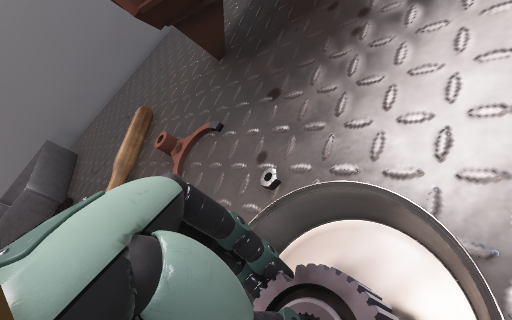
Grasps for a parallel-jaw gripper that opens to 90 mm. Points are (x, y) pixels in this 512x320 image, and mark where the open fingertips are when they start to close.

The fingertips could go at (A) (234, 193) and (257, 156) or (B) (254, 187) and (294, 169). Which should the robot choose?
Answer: B

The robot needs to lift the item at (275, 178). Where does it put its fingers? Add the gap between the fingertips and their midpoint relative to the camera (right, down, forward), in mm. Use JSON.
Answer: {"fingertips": [[259, 200], [287, 160]], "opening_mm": 42, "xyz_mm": [15, 17, 264]}

